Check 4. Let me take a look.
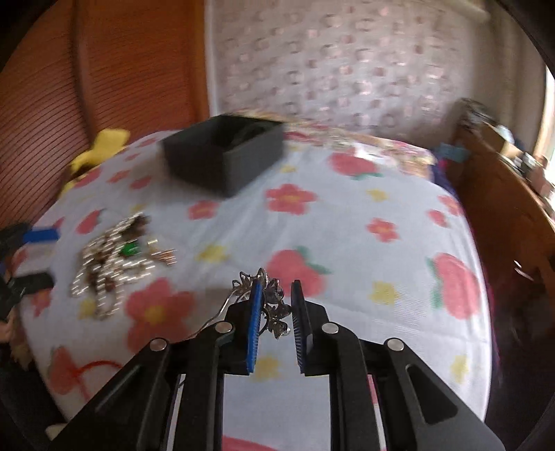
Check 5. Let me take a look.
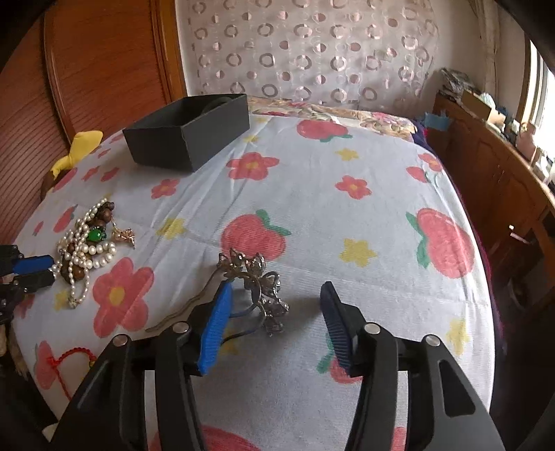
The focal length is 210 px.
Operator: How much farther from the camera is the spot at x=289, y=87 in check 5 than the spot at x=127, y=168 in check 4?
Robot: 135.8 cm
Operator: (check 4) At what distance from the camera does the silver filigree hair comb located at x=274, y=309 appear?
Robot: 11.8 cm
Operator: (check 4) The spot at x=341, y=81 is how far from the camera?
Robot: 149.7 cm
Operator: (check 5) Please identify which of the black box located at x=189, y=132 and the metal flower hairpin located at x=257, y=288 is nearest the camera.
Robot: the metal flower hairpin
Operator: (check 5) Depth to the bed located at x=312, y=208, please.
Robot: 17.8 cm
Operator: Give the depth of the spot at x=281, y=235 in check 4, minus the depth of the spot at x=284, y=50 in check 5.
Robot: -118.2 cm
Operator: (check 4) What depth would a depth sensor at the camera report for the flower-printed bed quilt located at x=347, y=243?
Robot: 19.6 cm
